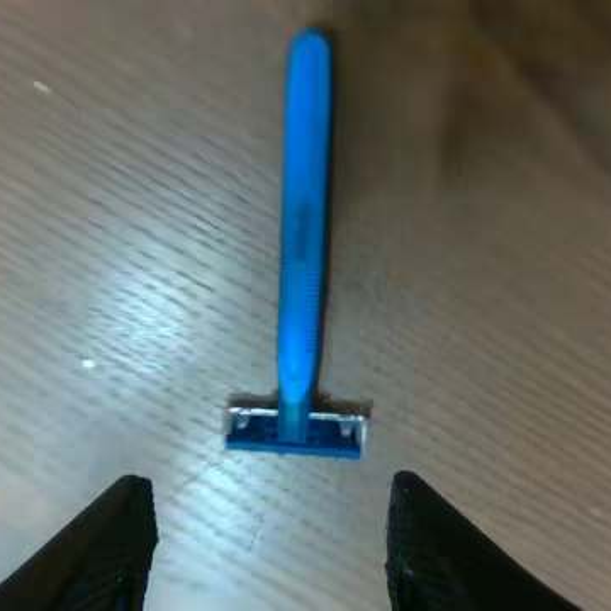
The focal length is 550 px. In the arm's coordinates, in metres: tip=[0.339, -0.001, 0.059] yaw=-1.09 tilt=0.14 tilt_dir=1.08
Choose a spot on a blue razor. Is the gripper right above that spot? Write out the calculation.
Blue razor: at (282, 426)
Going straight down, the gripper lands at: (270, 351)
Gap right in the picture ≈ 0.003 m
Gap up in the picture ≈ -0.024 m
Picture right, in the arm's axes = (cos(yaw), sin(yaw)) = (cos(-1.09), sin(-1.09)) = (0.462, -0.887)
Picture up, in the arm's axes = (-sin(yaw), cos(yaw)) = (0.887, 0.462)
Move = gap right × picture right + gap up × picture up = 0.003 × (0.462, -0.887) + (-0.024) × (0.887, 0.462) = (-0.020, -0.014) m
Target = tip + move = (0.339, -0.001) + (-0.020, -0.014) = (0.319, -0.015) m
Length of the move = √((-0.020)² + (-0.014)²) = 0.024 m
Lined up (within 0.02 m)? 0.024 ≥ 0.02, so no
